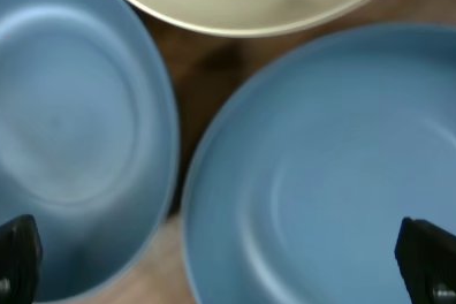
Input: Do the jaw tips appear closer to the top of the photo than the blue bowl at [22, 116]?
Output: no
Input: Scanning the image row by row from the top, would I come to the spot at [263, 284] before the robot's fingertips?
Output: no
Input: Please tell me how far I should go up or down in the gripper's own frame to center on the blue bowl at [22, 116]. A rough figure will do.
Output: 2 inches down
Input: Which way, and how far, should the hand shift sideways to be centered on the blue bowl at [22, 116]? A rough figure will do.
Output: 6 inches left
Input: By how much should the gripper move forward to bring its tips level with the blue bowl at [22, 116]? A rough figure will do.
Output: 6 inches
